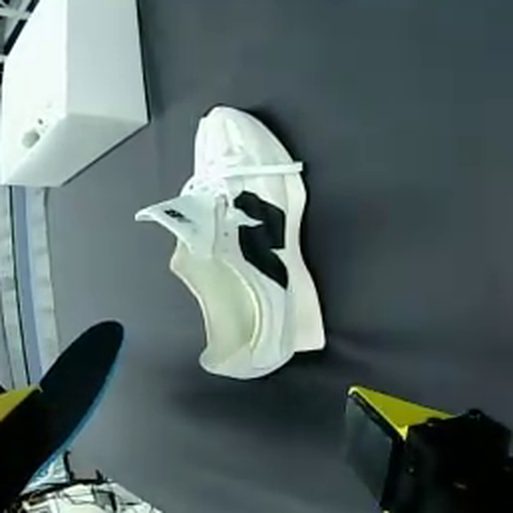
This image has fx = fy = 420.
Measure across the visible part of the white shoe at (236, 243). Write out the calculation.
Actual size ≈ 14.3 cm
Opposite edges: (172, 272), (303, 214)
Size in pixels = sqrt((303 - 172)^2 + (272 - 214)^2) = 143 px
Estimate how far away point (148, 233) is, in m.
0.641
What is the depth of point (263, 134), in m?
0.422
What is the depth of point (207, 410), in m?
0.548
